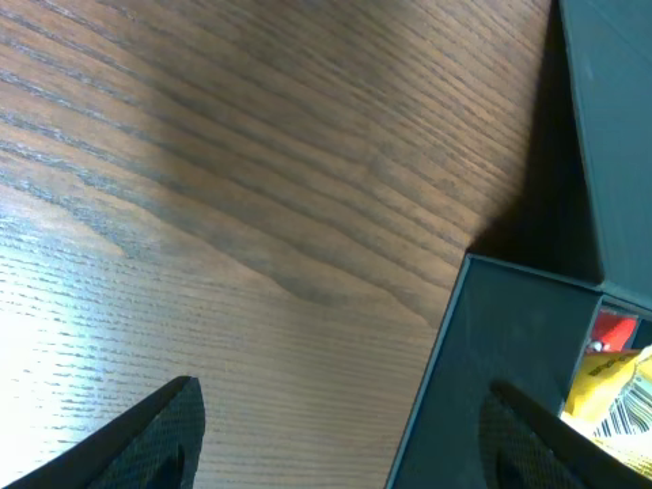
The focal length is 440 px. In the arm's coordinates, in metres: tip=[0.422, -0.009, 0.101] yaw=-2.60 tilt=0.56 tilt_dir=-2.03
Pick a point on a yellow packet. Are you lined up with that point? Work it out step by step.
Yellow packet: at (630, 412)
Spot straight below the gripper: (215, 282)
Offset right in the image ≈ 0.176 m
Offset up in the image ≈ -0.065 m
Image right, in the arm's axes = (cos(yaw), sin(yaw)) = (cos(-2.60), sin(-2.60)) = (-0.857, -0.516)
Image up, in the arm's axes = (-sin(yaw), cos(yaw)) = (0.516, -0.857)
Move = offset right · image right + offset up · image up = 0.176 · (-0.857, -0.516) + (-0.065) · (0.516, -0.857) = (-0.184, -0.035) m
Goal = tip + move = (0.422, -0.009) + (-0.184, -0.035) = (0.238, -0.044) m
Distance to move = √((-0.184)² + (-0.035)²) = 0.187 m
Lined up (within 0.02 m)? 0.187 ≥ 0.02, so no
